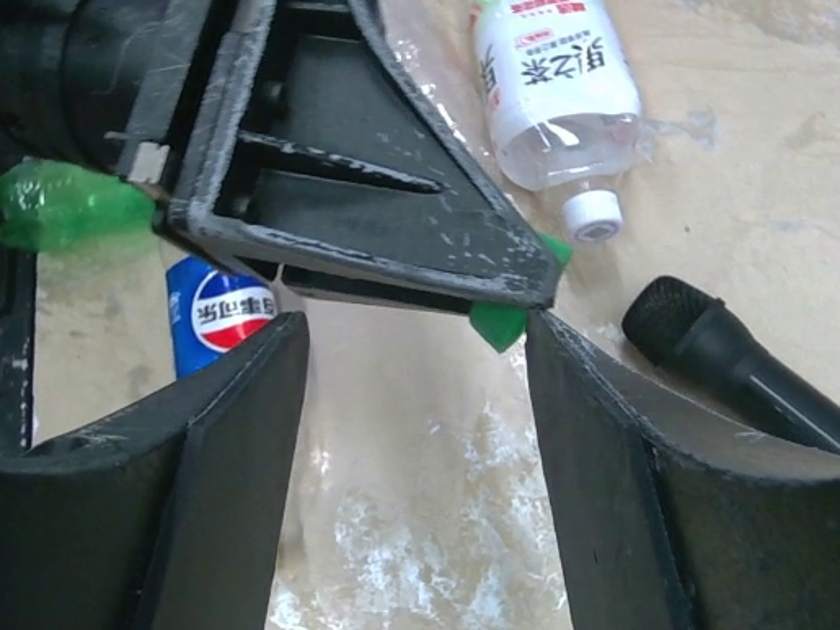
### If I push the white-and-green labelled container at [555, 77] from its left side, will it move away from the centre or toward the centre of the photo?
Away from the centre

### Would a sticker reading 'bigger of the pair' be misplaced if it went on the white cap at [599, 214] rather than the white-and-green labelled container at [555, 77]?
Yes

### Shove the white cap at [599, 214] away from the black microphone: does it go left or right in this picture?
Left

### Would a robot that believes the white cap at [599, 214] is further right than the black microphone in this view be mistaken?
Yes

### If this photo were mirrored left to right, would the white-and-green labelled container at [555, 77] end up on the right half?
No

### When a scanner sweeps this picture from top to bottom, does it reach the white cap at [599, 214] earlier than the black microphone?
Yes

